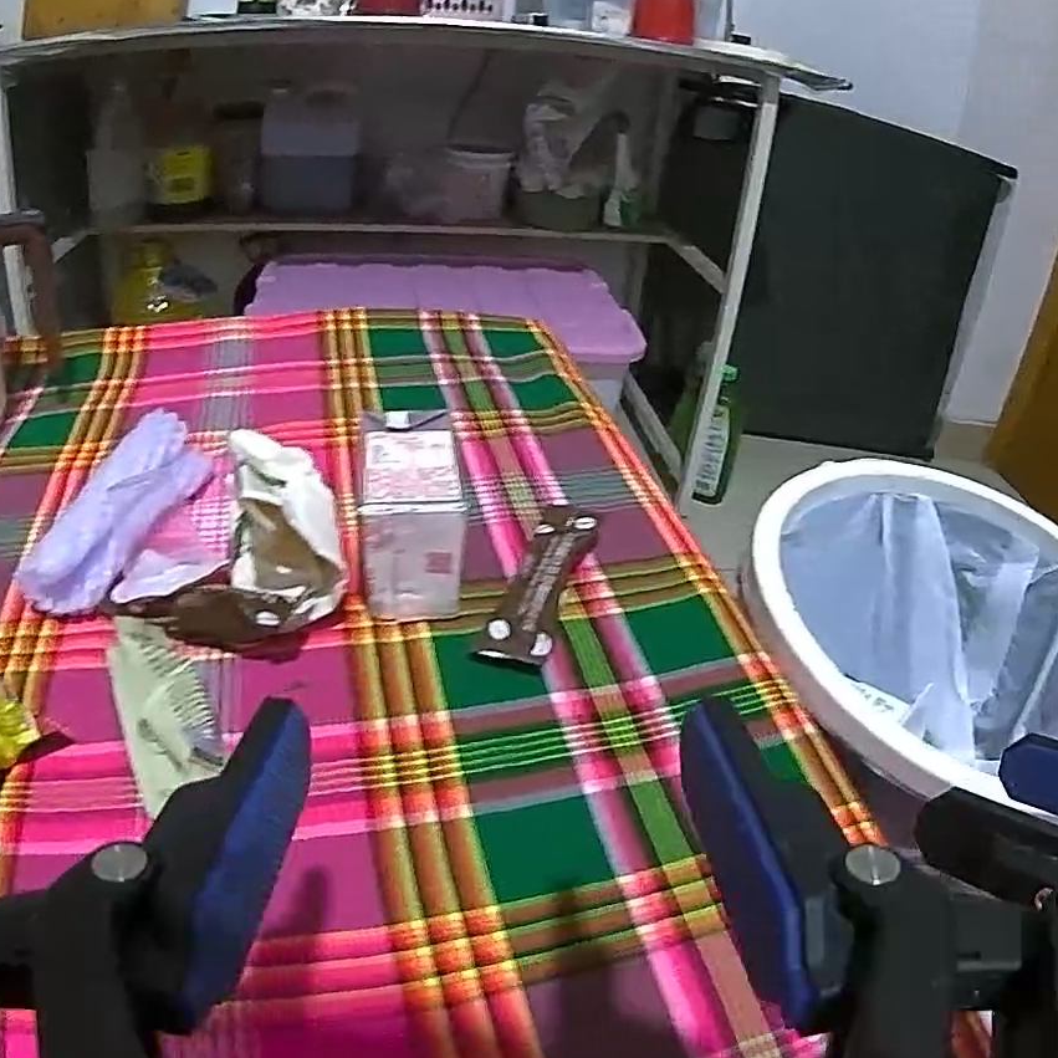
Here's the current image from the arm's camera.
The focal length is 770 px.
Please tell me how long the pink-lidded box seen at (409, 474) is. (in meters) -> 0.081 m.
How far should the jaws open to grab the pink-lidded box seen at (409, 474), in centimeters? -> 3.6 cm.
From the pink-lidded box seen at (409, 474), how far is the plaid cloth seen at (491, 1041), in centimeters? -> 18.4 cm.
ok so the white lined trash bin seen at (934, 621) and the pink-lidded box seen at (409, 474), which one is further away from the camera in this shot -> The white lined trash bin.
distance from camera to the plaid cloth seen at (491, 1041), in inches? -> 6.2 in.
